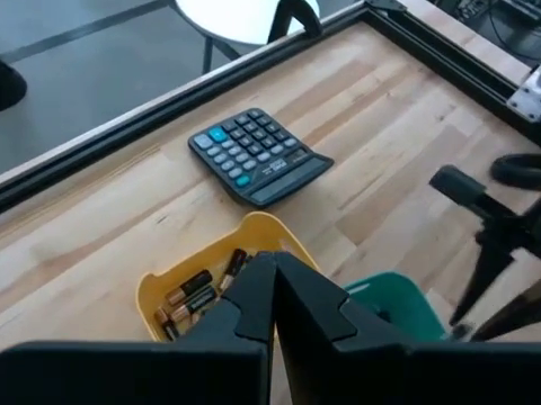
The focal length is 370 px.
Input: What's the distance to the yellow bin at [176, 282] from the camera position?
[A] 32.0 inches [B] 9.1 inches [C] 13.8 inches [D] 21.0 inches
Output: [C] 13.8 inches
Input: Is the spot at [81, 198] at a shallower depth than the spot at [418, 125]?
[A] No [B] Yes
Output: [B] Yes
Input: Camera-to-spot at [295, 133] range?
[A] 20.0 inches [B] 11.1 inches
Output: [A] 20.0 inches
Input: What's the camera's distance to the spot at [174, 52]?
[A] 151.6 inches [B] 15.9 inches [C] 33.7 inches [D] 71.4 inches
Output: [D] 71.4 inches
Input: Could you tell me how far apart the yellow bin at [176, 282] and the spot at [41, 206] really are?
[A] 6.8 inches [B] 3.8 inches [C] 12.2 inches [D] 2.1 inches
Output: [A] 6.8 inches
Input: closer one? the spot at [23, 79] / the spot at [41, 206]
[A] the spot at [23, 79] [B] the spot at [41, 206]
Output: [B] the spot at [41, 206]
Input: I want to know how far the spot at [23, 79] is from the spot at [81, 198].
[A] 148.5 inches [B] 236.3 inches [C] 58.6 inches [D] 93.3 inches
Output: [C] 58.6 inches
Input: Distance of the spot at [71, 52] from camera < 30 inches?
[A] No [B] Yes
Output: [A] No
